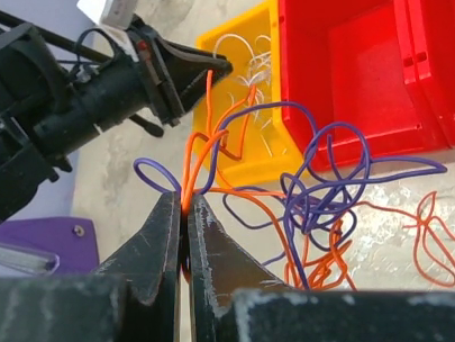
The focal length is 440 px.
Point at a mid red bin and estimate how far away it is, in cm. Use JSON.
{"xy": [346, 48], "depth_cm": 45.8}
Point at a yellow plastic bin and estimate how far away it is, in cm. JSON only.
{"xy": [260, 30], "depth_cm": 48.5}
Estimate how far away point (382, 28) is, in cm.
43.4
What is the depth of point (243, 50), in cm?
52.2
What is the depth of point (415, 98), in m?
0.33
